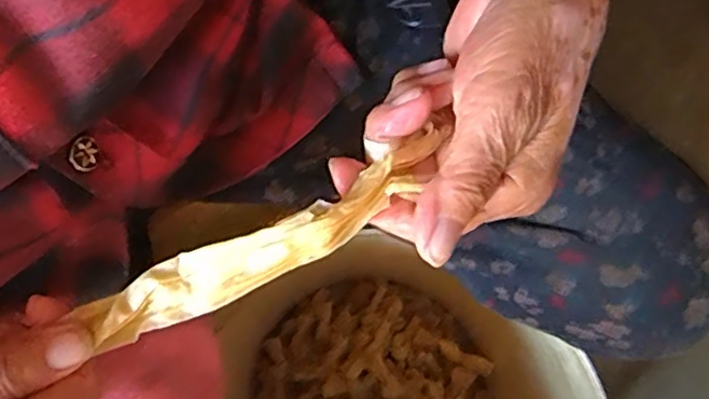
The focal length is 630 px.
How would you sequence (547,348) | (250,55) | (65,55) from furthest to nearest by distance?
(547,348) → (250,55) → (65,55)

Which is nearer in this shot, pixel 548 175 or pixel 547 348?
pixel 548 175

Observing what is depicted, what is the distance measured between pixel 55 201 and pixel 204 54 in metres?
0.091

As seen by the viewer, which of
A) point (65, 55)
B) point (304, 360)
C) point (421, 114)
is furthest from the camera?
point (304, 360)

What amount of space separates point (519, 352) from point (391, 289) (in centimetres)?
17.6

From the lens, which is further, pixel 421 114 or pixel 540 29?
pixel 421 114

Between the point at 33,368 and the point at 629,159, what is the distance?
28.8 centimetres

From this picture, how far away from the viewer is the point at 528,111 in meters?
0.207

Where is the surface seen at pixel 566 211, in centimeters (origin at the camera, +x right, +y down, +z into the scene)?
(10.9, 0.6, 32.5)

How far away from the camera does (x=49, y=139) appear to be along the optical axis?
22.0cm

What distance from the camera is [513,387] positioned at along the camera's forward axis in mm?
609

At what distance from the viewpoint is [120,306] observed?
230 mm

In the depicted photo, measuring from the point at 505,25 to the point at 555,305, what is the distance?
191 mm

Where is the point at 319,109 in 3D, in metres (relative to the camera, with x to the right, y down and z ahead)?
(-0.019, -0.048, 0.340)

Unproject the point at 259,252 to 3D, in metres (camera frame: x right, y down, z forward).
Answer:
(-0.034, 0.019, 0.223)

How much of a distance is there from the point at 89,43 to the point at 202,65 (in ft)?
0.271

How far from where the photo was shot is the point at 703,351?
77.6 cm

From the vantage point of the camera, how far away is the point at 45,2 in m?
0.189

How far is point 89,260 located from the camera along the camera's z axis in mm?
320

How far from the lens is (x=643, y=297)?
12.77 inches

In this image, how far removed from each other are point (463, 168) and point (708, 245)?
0.606 feet

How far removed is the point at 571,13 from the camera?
0.687 ft

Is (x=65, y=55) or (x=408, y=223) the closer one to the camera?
(x=65, y=55)
